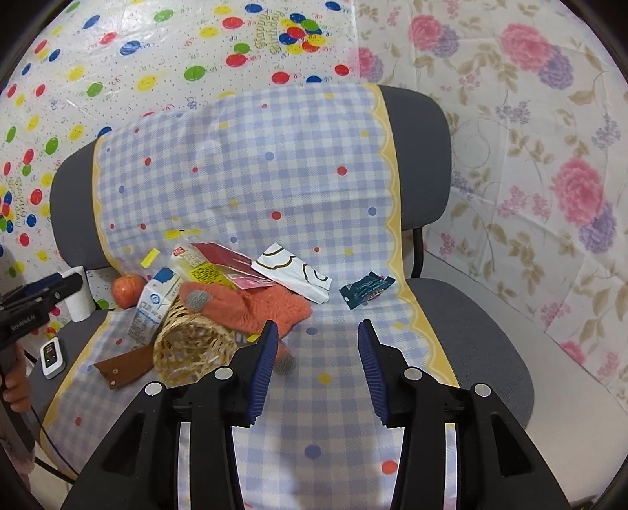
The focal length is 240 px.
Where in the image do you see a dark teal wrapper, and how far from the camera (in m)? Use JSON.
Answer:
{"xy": [364, 290], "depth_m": 0.369}

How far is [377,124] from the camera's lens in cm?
34.7

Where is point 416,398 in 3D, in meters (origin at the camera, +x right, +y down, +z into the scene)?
(0.030, 0.039, 0.060)

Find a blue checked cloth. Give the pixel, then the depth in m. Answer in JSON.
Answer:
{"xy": [314, 392], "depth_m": 0.237}

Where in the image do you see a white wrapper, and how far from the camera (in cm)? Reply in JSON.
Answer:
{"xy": [294, 274], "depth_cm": 37.8}

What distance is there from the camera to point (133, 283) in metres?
0.38

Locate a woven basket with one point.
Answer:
(192,346)

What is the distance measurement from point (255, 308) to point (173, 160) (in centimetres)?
28.0

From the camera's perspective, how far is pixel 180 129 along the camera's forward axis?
306 millimetres

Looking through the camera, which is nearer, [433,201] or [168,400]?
[168,400]

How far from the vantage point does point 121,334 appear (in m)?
0.31

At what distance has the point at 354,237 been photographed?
1.356 ft

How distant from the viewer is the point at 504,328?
0.41m

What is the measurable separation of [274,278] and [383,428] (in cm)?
24.8

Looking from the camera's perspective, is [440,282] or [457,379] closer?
[457,379]

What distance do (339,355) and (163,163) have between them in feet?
1.32

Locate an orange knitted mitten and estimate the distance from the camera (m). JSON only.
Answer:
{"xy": [255, 305], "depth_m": 0.298}

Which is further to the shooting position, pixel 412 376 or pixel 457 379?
pixel 457 379

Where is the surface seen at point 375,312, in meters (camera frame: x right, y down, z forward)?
(0.088, 0.067, 0.349)

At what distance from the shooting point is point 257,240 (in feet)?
1.34

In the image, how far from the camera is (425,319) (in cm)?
32.0

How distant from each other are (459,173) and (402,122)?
0.619ft
